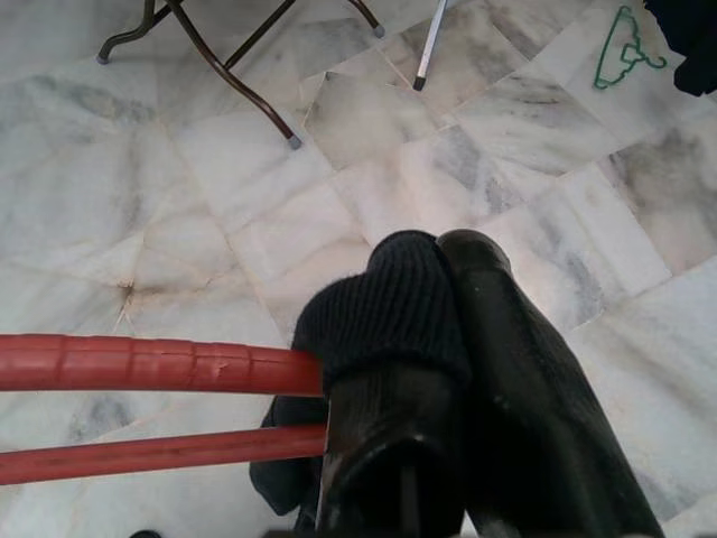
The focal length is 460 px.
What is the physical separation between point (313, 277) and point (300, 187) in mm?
217

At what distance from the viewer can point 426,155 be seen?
1.027 metres

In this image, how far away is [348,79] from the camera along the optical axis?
1.145 m

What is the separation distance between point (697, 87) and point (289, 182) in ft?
2.919

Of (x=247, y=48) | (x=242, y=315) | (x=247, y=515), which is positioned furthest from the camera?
(x=247, y=48)

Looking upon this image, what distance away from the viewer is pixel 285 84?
3.717 ft

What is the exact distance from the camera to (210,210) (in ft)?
3.156

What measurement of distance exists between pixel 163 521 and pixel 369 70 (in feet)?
3.485

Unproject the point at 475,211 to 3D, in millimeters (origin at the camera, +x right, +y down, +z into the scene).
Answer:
(244, -111, 957)

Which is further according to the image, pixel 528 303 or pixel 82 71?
pixel 82 71

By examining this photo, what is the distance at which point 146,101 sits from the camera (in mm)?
1111

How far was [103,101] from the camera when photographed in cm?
111.3

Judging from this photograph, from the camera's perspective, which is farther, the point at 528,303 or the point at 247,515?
the point at 247,515

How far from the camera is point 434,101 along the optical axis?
43.66 inches

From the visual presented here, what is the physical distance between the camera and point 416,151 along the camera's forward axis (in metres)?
1.033

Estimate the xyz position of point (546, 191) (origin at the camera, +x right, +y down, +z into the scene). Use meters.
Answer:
(0.403, -0.157, 0.982)

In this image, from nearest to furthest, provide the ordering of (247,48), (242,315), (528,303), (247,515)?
(528,303) → (247,515) → (242,315) → (247,48)

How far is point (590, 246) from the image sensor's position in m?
0.920

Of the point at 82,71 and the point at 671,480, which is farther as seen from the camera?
the point at 82,71

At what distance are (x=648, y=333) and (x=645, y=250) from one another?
0.179 m

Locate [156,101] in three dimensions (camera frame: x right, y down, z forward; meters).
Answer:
(-0.501, -0.399, 1.110)

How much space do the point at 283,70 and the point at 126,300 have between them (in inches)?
27.00

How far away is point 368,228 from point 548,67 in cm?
68.2
